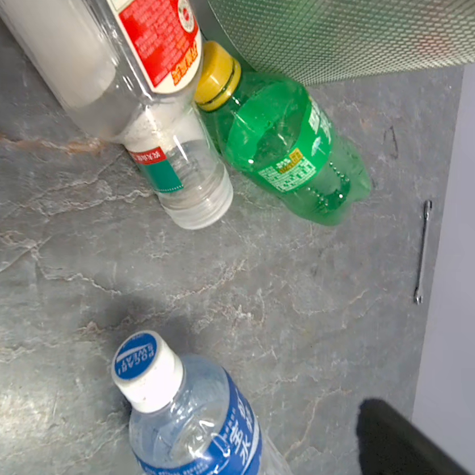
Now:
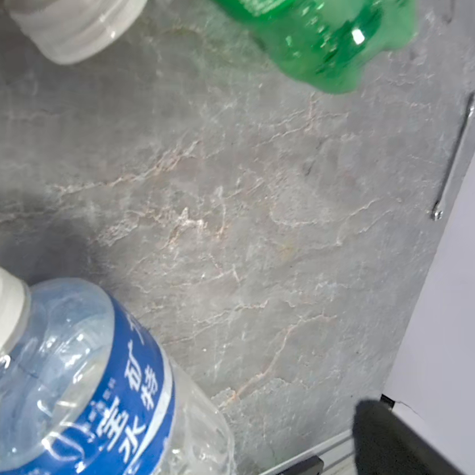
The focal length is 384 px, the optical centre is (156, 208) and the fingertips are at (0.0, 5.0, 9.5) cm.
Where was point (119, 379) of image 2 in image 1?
[236, 410]
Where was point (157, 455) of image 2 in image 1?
[257, 467]
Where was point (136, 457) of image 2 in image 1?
[248, 463]
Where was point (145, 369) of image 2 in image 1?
[244, 407]
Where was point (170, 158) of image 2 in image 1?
[230, 272]
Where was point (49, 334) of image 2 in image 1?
[195, 385]
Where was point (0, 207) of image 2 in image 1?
[144, 311]
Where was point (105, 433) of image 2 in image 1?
[233, 442]
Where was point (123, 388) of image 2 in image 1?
[238, 416]
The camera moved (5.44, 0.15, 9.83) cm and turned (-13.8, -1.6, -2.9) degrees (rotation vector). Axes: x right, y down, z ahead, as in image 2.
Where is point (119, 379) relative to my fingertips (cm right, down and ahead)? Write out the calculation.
Match in image 1: (236, 410)
Lens distortion: small
With the camera's turn undone = (236, 410) rotated by (13.8, 1.6, 2.9) degrees = (232, 308)
Parallax in x = 232 - 119 = 113 px
Pixels from centre = 232 - 156 = 76 px
Depth = (focal length * move right - pixels from centre * move ahead) / parallax = (384 * 5.44 - 76 * 9.83) / 113 = (2088.96 - 747.08) / 113 = 1341.88 / 113 = 11.9 cm
Right of the camera ~ -1.1 cm
Down from the camera ~ 5.0 cm
From the fingertips = (right, down, depth) - fingertips = (-1.1, 5.0, 11.9) - (0.0, 5.0, 9.5) = (-1.1, 0.0, 2.4) cm
Would closing now pinch that exact spot? no
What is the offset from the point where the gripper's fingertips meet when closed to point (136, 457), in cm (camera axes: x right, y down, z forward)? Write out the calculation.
Match in image 1: (248, 463)
Lens distortion: small
With the camera's turn undone = (248, 463) rotated by (13.8, 1.6, 2.9) degrees = (239, 351)
Parallax in y = 351 - 457 = -106 px
Pixels from centre = 351 - 208 = 143 px
Depth = (focal length * move down - pixels from centre * move ahead) / parallax = (384 * 0.15 - 143 * 9.83) / (-106) = (57.6 - 1405.69) / (-106) = -1348.09 / (-106) = 12.7 cm
Right of the camera ~ -0.7 cm
Down from the camera ~ 7.7 cm
From the fingertips = (right, down, depth) - fingertips = (-0.7, 7.7, 12.7) - (0.0, 5.0, 9.5) = (-0.7, 2.7, 3.2) cm
Would closing now pinch that exact spot? no
